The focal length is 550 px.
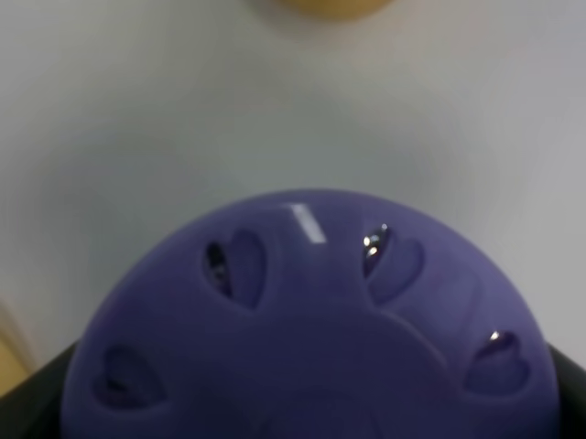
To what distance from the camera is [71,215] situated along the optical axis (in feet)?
0.597

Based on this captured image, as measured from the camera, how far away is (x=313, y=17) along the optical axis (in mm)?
200

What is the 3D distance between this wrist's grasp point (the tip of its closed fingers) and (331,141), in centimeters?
9.4

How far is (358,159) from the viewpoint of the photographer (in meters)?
0.192

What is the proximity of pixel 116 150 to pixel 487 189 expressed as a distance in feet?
0.419

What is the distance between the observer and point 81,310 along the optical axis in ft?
0.582

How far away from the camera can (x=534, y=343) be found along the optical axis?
0.108 m

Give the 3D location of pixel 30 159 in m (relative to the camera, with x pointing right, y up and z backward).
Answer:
(-0.086, 0.021, -0.184)

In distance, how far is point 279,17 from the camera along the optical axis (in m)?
0.199

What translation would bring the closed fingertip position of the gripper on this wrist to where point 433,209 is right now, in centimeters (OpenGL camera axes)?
(4.4, 3.5, -7.1)

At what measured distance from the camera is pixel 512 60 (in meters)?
0.201

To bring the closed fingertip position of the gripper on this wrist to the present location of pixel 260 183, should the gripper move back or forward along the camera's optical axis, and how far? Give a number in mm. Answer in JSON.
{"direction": "forward", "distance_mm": 69}

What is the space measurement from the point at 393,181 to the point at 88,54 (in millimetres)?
114

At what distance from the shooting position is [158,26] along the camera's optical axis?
0.195 meters

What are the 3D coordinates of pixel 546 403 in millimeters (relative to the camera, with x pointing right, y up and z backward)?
(47, -33, -102)

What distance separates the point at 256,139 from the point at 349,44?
0.160 ft

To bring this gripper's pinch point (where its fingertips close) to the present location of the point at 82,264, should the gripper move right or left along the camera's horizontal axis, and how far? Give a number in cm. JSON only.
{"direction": "left", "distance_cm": 7.2}

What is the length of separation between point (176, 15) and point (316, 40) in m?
0.050

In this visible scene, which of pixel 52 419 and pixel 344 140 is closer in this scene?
pixel 52 419

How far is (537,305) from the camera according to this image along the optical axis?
18.6 cm

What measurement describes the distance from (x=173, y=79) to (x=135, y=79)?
0.013 m

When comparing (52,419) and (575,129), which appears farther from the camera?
(575,129)

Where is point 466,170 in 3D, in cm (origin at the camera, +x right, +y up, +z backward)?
(6.1, 1.8, -19.3)
